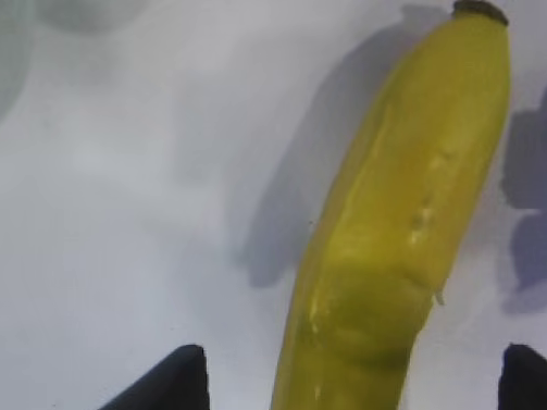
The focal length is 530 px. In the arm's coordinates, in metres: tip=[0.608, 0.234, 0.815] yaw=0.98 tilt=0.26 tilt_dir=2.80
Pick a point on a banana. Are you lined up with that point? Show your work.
Banana: at (377, 261)
Where the gripper would land: (353, 381)
Offset right in the image: about 0.005 m
Offset up in the image: about 0.027 m
Image right, in the arm's axes = (cos(yaw), sin(yaw)) = (cos(0.98), sin(0.98)) = (0.557, 0.830)
Image up, in the arm's axes = (-sin(yaw), cos(yaw)) = (-0.830, 0.557)
Move = offset right * image right + offset up * image up = 0.005 * (0.557, 0.830) + 0.027 * (-0.830, 0.557) = (-0.020, 0.019) m
Target = tip + move = (0.608, 0.234) + (-0.020, 0.019) = (0.588, 0.253) m
Length of the move = sqrt((-0.020)^2 + 0.019^2) = 0.028 m
Lined up (within 0.02 m)? 0.028 >= 0.02, so no
